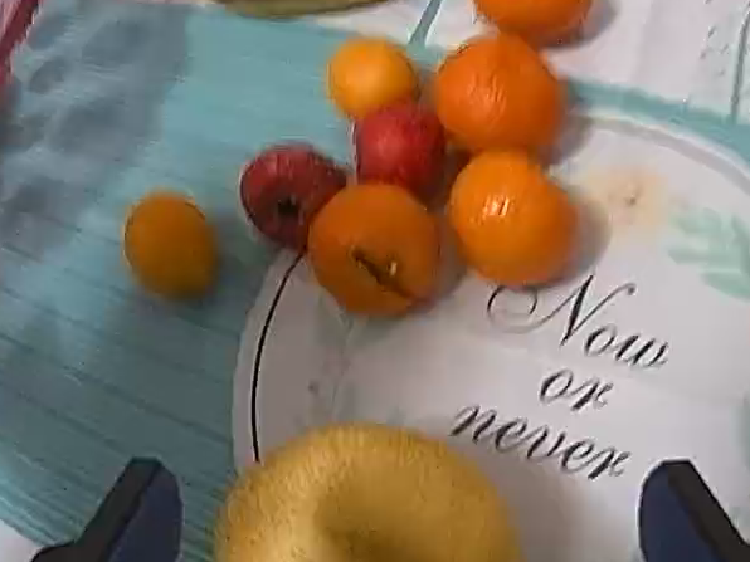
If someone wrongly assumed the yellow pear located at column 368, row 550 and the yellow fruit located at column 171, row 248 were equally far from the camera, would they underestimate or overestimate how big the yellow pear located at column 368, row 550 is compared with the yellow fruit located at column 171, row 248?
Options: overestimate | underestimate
overestimate
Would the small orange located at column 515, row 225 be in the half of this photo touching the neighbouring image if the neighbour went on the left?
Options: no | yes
no
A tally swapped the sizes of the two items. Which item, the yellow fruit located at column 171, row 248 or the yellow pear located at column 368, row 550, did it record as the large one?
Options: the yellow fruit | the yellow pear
the yellow fruit
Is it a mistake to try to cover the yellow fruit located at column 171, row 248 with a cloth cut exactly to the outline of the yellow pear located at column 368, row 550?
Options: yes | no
no
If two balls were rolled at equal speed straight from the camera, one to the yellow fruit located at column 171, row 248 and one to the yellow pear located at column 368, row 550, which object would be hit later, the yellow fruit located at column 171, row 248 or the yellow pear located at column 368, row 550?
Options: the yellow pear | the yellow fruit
the yellow fruit
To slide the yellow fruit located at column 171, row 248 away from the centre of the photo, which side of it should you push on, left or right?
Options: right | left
right
